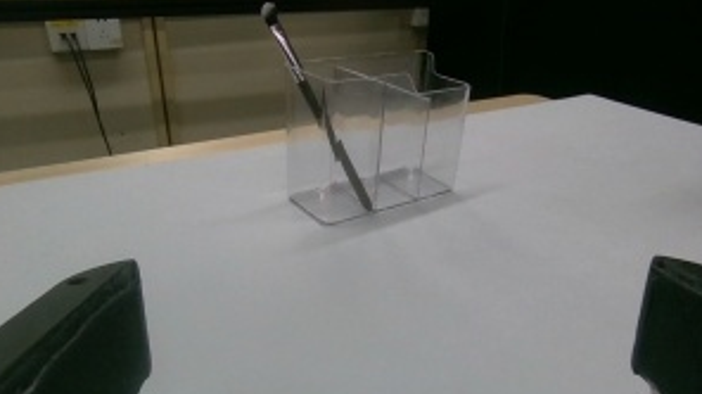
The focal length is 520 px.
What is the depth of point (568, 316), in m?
0.280
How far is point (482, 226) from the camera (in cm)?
36.7
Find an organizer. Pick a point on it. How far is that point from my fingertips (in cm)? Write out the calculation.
Where the fingertips would meet: pixel (384, 278), depth ≈ 11.4 cm
Organizer: pixel (392, 105), depth ≈ 34.2 cm
Forward = object depth − fingertip depth = 34.2 − 11.4 = 22.8 cm
Right of the fingertips ≈ 2.5 cm
Down from the fingertips ≈ -9.9 cm
Total distance = √(forward² + right² + down²) = √(22.8² + 2.5² + (-9.9)²) = 25.0 cm
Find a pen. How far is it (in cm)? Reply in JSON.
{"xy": [271, 17], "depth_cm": 33.5}
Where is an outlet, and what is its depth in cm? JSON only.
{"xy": [96, 32], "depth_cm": 127.5}
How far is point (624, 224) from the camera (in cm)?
37.9
